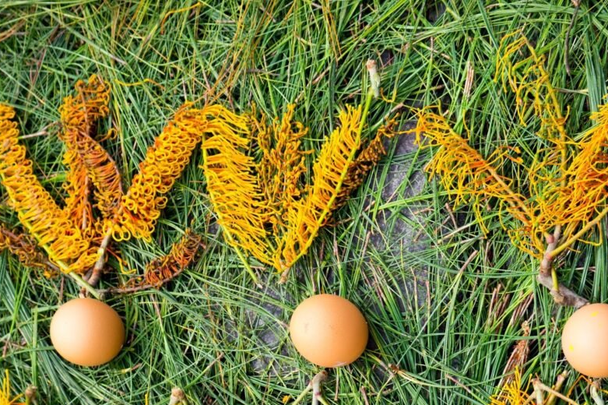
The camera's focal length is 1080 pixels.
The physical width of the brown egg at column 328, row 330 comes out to 5 cm.
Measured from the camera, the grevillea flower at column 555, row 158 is 68 cm away.
